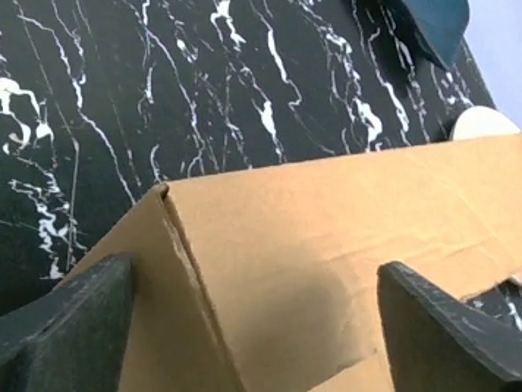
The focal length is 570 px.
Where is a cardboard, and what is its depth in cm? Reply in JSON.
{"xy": [255, 262], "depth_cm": 14.7}
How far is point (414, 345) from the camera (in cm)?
11.3
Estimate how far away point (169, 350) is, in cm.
14.4
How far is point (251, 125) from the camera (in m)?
0.424
